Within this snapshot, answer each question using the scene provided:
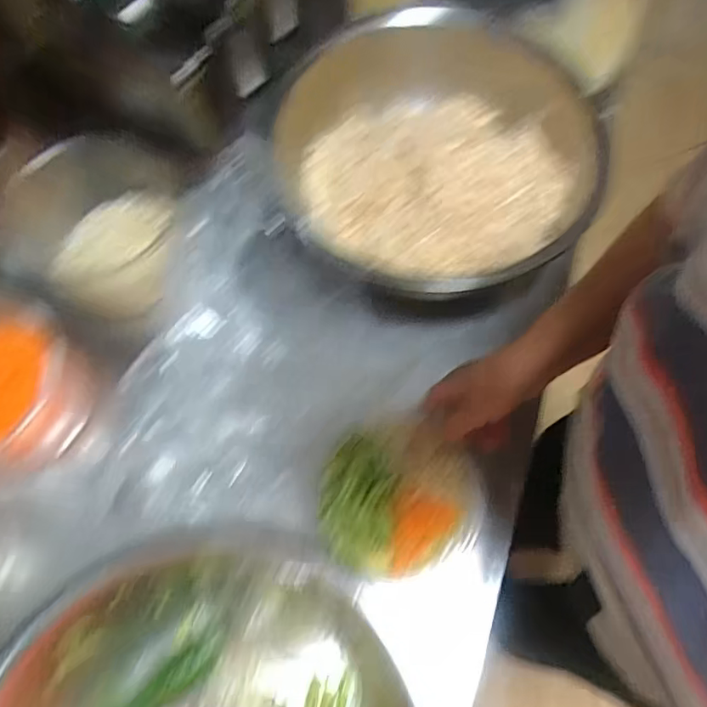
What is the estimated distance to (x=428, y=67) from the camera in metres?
0.722

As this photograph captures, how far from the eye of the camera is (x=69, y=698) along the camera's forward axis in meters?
0.429

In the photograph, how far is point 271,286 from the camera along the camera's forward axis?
0.546 meters

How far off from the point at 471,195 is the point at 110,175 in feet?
1.398

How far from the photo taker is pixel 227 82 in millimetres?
687

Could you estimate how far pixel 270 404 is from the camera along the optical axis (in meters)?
0.542

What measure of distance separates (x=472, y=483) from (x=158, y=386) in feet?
1.137

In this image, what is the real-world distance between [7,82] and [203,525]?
1.819 ft

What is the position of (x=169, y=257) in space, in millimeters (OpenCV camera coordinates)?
(-193, -101, 582)

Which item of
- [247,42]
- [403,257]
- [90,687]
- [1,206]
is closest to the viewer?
[90,687]

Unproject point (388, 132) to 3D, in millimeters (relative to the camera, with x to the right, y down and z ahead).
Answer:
(44, -257, 626)

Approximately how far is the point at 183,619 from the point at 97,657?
0.069 metres

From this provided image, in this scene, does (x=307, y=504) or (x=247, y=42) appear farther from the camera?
(x=247, y=42)

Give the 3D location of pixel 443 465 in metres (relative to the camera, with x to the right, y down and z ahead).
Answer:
(0.086, 0.106, 0.480)

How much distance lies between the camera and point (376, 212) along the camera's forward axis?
2.033ft

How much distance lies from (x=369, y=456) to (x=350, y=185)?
1.093 ft

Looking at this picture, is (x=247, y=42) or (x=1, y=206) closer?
(x=1, y=206)

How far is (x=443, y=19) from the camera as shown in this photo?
0.652 meters

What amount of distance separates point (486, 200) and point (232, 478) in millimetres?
402

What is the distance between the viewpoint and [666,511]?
254 millimetres

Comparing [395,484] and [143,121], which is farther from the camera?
[143,121]

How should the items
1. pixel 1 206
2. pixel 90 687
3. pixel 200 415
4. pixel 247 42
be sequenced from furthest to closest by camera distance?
pixel 247 42
pixel 1 206
pixel 200 415
pixel 90 687

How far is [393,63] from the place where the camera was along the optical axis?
2.344ft
